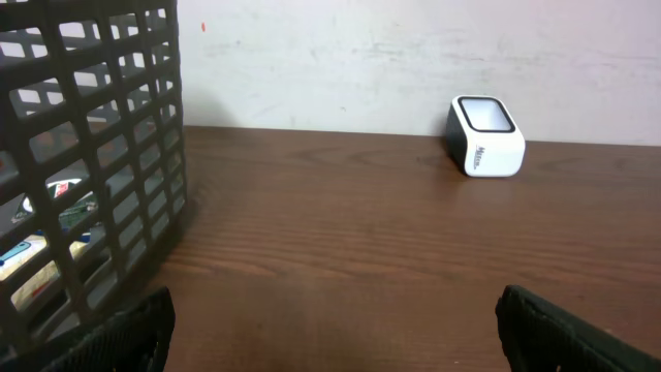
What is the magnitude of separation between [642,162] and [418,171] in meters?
0.39

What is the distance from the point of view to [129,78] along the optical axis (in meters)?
0.22

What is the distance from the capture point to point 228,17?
0.52m

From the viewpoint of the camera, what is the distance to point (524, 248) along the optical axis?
36.2cm

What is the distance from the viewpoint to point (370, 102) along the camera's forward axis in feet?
1.90

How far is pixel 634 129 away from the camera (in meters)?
0.61

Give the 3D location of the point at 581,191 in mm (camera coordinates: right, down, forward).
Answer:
(350, 8, 467)

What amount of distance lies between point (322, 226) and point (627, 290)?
30.4cm

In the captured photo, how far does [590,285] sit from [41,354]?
0.40 m

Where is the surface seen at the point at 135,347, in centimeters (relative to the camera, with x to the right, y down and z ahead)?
(-4.9, 4.0, 8.3)

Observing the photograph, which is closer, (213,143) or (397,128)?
(213,143)

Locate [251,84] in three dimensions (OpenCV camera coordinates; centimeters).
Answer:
(-13.8, -17.3, 56.8)

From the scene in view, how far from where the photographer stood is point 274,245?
35.2 cm

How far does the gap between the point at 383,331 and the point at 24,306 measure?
231mm

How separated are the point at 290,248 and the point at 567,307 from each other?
263 mm

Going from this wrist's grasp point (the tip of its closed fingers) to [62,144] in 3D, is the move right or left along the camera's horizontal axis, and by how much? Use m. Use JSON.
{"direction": "left", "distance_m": 0.148}

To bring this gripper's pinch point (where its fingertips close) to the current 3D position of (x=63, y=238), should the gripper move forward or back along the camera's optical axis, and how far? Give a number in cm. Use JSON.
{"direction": "forward", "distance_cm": 8.8}

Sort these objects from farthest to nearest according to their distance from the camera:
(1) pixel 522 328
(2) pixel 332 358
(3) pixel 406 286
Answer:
1. (3) pixel 406 286
2. (2) pixel 332 358
3. (1) pixel 522 328

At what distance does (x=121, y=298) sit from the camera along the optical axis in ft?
0.89

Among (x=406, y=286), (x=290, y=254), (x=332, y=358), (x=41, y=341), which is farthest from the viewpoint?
(x=290, y=254)

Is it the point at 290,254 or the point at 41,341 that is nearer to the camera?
the point at 41,341

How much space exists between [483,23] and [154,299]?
22.80 inches

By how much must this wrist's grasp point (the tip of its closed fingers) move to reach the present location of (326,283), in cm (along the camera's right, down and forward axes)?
(-0.5, 5.7, 21.6)

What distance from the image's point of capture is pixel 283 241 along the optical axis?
1.176ft

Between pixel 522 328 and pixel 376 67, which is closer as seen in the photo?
pixel 522 328

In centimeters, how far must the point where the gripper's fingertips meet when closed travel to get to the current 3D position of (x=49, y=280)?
18.5

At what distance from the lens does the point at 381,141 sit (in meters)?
0.58
